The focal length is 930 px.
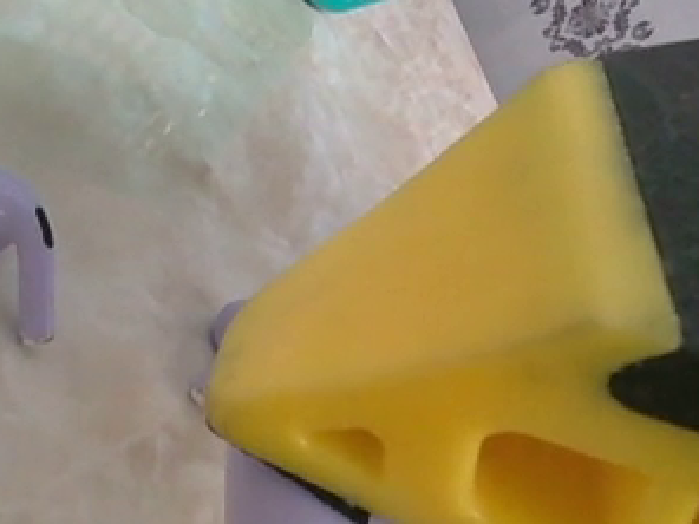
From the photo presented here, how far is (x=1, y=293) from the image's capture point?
167 millimetres

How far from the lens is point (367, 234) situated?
0.252 feet

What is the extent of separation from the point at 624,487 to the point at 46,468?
0.122 meters

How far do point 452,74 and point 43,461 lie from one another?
1.417 feet

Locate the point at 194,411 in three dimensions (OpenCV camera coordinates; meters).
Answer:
(-0.034, 0.032, 0.200)

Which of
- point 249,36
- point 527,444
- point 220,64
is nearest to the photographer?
point 527,444

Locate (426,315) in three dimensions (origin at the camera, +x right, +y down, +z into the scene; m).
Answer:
(0.005, 0.004, 0.063)

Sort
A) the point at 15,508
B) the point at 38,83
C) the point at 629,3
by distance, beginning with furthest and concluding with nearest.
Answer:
1. the point at 629,3
2. the point at 38,83
3. the point at 15,508

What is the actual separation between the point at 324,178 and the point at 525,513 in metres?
0.260

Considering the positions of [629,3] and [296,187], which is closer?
[296,187]

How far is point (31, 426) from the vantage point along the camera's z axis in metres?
0.159

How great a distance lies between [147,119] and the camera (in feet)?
0.778

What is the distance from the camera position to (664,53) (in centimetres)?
7.7

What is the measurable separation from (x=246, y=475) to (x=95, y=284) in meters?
0.125

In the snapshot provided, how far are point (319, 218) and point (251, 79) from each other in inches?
2.00

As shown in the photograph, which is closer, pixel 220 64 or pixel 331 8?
pixel 220 64

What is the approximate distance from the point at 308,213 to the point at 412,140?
0.463ft

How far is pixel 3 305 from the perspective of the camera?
16.6 cm

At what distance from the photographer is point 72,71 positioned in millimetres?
218

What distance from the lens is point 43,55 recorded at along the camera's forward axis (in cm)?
21.0

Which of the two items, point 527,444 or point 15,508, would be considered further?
point 15,508

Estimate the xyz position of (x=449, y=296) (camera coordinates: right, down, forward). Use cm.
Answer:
(0.7, 0.2, 6.3)

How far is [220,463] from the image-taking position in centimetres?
20.0
